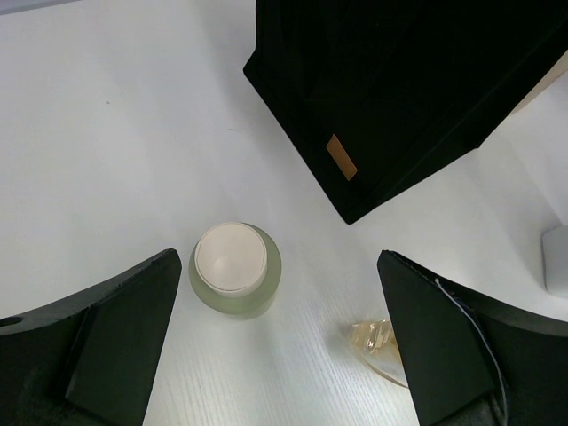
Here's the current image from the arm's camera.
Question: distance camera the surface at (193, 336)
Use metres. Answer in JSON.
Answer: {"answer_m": 0.353}

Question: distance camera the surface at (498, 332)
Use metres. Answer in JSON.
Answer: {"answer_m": 0.068}

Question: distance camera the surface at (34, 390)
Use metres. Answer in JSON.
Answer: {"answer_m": 0.064}

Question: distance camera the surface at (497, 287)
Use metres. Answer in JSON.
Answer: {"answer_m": 0.388}

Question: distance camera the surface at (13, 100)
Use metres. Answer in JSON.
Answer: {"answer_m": 0.432}

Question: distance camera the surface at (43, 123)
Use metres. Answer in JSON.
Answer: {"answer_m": 0.423}

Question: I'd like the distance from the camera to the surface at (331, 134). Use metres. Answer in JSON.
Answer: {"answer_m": 0.380}

